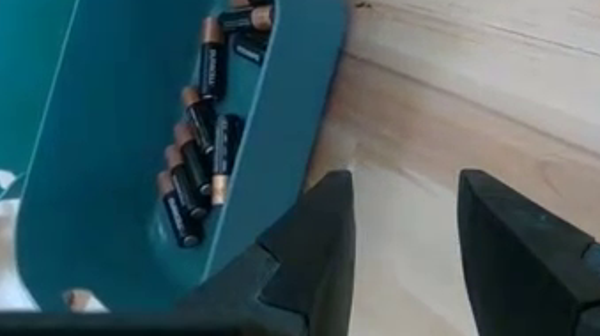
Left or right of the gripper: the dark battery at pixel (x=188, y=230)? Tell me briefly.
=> I'm going with left.
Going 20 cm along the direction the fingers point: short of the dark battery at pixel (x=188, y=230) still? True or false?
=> false
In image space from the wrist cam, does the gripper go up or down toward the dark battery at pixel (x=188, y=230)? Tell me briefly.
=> Head down to aim at the dark battery at pixel (x=188, y=230).
